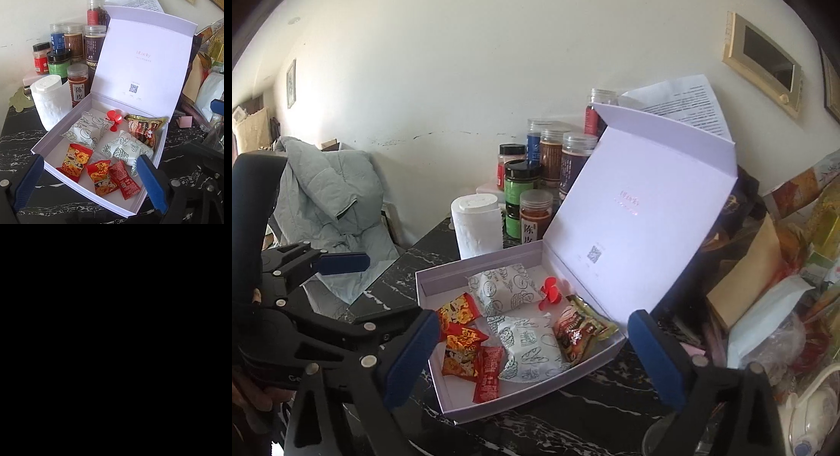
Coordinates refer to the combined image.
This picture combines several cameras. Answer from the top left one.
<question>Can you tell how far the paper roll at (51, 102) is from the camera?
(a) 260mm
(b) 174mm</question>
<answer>a</answer>
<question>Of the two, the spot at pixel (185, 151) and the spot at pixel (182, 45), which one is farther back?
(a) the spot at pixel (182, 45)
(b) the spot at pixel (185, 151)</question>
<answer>b</answer>
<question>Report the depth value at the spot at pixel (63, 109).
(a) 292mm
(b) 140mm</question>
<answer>a</answer>
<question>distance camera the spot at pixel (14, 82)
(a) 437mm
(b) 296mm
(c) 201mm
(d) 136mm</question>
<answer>a</answer>
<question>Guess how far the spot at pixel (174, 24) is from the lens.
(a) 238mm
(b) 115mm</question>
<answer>a</answer>
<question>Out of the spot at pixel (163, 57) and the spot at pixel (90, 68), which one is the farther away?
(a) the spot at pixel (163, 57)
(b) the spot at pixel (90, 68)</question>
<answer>b</answer>
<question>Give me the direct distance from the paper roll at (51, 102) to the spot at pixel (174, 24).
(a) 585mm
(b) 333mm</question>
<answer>b</answer>
